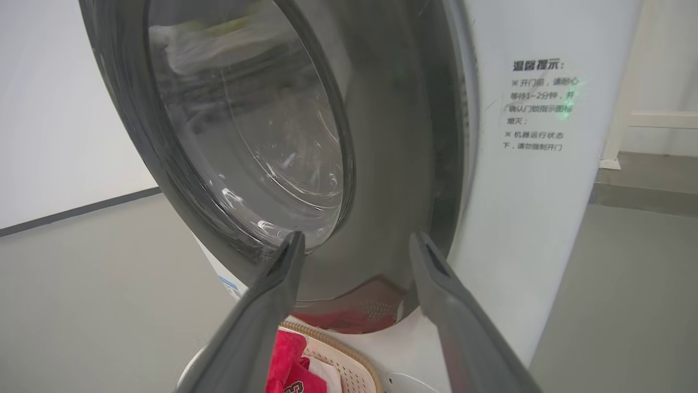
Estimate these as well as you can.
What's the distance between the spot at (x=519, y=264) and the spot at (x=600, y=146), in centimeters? 7.8 cm
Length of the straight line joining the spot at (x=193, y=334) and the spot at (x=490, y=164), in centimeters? 72.5 cm
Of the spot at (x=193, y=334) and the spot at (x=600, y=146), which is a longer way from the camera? the spot at (x=193, y=334)
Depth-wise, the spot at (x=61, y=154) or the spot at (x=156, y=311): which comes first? the spot at (x=156, y=311)
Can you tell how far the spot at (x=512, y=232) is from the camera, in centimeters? 15.4 cm
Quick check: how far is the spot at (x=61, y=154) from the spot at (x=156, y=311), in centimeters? 100.4 cm
